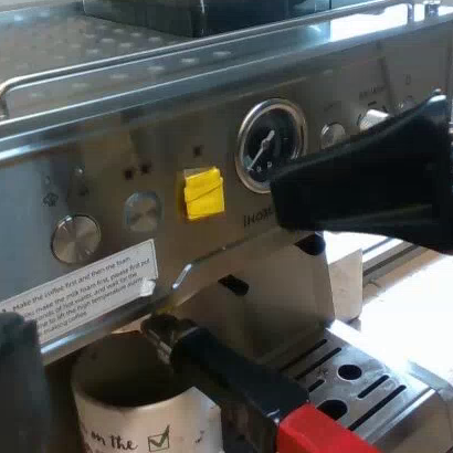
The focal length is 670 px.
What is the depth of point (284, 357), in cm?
52.0
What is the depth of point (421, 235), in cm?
22.5
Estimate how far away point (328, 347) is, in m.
0.530
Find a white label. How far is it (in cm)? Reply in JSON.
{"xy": [75, 293], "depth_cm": 26.1}
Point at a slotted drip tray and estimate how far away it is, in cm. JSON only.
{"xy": [350, 366], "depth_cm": 51.0}
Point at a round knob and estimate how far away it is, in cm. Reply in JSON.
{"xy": [76, 238], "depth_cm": 25.4}
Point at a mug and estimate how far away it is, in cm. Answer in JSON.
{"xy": [135, 414], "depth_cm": 34.5}
